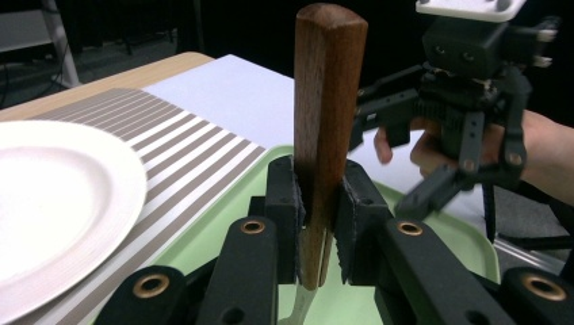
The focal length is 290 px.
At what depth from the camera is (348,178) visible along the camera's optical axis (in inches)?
3.60

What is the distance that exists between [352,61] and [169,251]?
8.81 inches

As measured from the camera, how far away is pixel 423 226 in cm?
7.2

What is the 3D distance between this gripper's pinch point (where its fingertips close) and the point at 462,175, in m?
0.103

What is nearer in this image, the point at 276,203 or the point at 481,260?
the point at 276,203

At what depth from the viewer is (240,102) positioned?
1.531ft

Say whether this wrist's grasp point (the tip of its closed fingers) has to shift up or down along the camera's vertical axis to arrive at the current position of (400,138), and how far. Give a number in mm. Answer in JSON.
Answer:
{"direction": "up", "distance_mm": 27}

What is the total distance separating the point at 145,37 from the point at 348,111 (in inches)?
116.37

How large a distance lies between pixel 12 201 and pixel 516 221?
1.662 m

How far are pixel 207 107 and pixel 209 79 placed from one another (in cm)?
9.8

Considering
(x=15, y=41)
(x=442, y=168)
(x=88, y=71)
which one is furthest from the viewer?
(x=88, y=71)

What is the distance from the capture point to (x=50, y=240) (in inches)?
9.08

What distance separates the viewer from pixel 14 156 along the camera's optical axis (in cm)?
27.3

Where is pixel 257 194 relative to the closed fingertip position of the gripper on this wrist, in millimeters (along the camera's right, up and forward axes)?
(-41, -26, 202)

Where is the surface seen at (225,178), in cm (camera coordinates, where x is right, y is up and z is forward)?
(-6.9, -1.7, 33.1)

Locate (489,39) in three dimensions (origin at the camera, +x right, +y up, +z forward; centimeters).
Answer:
(11.9, 7.3, 17.2)

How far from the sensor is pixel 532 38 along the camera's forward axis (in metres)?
0.174

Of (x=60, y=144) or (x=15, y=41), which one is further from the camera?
(x=15, y=41)

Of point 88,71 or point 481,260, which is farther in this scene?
point 88,71

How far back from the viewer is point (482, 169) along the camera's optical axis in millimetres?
167

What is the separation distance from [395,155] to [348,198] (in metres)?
0.371

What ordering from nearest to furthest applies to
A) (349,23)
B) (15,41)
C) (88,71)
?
(349,23), (15,41), (88,71)

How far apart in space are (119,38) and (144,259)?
2641mm

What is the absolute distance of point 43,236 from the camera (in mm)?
232

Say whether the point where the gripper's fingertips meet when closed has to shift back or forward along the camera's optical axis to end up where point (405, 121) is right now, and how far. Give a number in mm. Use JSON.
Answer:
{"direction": "forward", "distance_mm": 113}

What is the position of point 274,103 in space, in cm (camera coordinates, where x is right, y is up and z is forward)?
(-2.1, 9.7, 48.4)

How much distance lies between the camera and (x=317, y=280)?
0.125 meters
